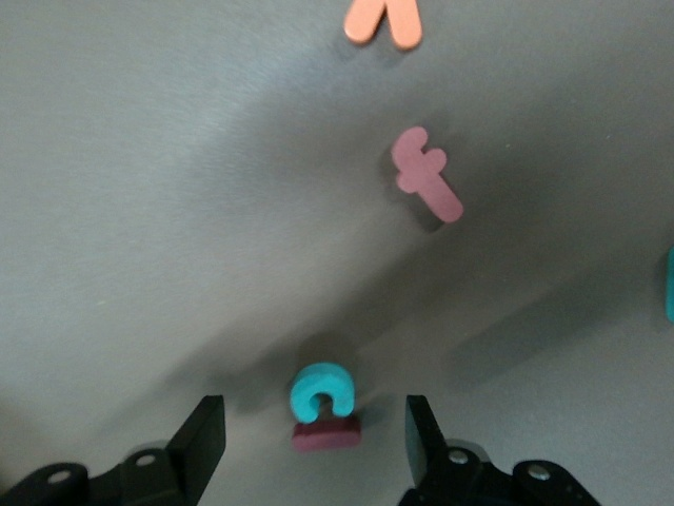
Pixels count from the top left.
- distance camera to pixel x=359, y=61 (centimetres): 12.8
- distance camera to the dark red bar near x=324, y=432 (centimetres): 16.2
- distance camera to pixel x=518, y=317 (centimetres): 15.4
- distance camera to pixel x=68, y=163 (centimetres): 13.8
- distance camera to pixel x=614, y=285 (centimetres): 15.0
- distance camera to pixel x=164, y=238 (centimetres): 14.6
